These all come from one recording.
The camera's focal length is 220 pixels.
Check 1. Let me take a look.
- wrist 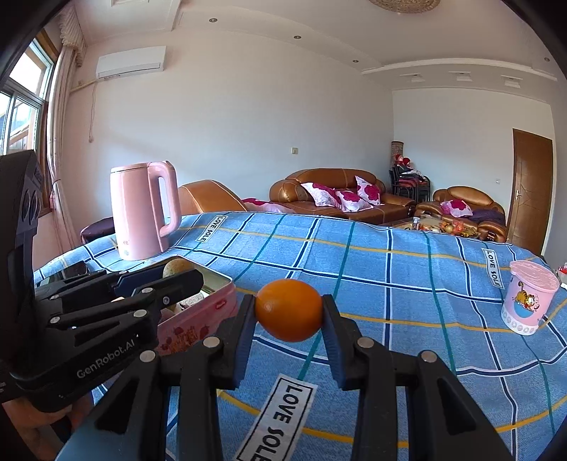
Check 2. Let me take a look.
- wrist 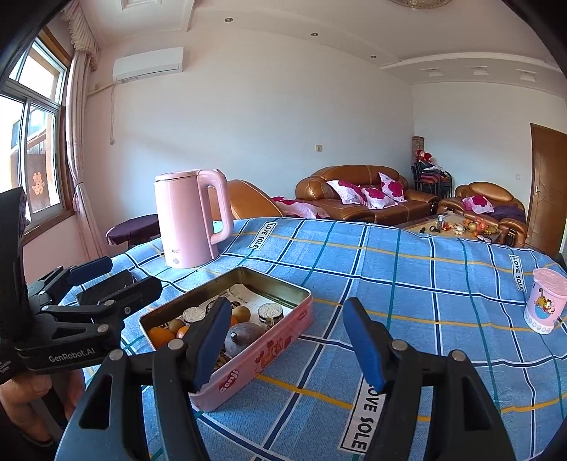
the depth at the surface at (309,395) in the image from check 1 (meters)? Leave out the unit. 0.16
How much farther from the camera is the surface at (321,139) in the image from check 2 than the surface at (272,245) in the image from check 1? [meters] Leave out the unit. 2.26
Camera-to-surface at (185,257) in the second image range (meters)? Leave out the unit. 0.45
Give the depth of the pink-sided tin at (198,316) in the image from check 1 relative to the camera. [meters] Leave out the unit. 0.21
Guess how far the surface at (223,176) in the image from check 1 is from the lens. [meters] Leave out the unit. 2.34
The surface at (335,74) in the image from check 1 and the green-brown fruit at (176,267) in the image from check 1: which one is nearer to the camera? green-brown fruit at (176,267) in the image from check 1
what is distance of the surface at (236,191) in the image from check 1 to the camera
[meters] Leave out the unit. 2.48
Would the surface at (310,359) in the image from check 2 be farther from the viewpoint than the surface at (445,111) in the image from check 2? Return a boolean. False
